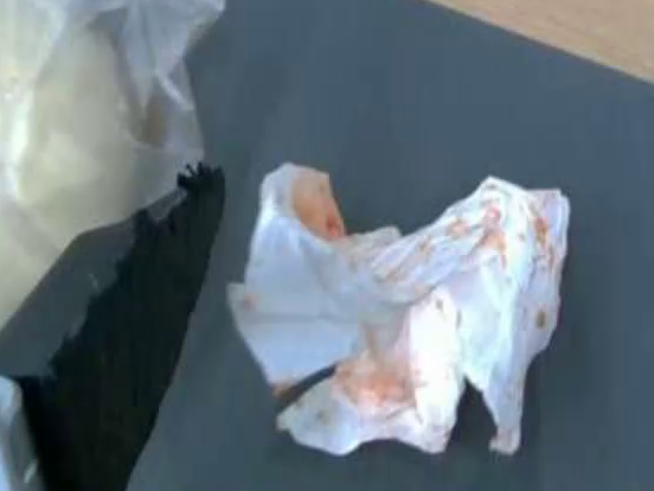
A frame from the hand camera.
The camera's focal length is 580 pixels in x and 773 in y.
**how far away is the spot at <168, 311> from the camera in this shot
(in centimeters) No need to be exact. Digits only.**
11

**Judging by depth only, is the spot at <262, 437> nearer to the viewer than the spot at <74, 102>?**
No.

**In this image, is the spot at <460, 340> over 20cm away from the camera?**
No.

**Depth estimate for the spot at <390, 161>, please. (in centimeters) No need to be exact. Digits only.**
17

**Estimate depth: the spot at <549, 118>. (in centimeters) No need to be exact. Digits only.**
18

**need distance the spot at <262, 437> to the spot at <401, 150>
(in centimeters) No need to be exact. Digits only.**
7

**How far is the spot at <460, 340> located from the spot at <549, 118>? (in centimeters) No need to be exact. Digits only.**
7

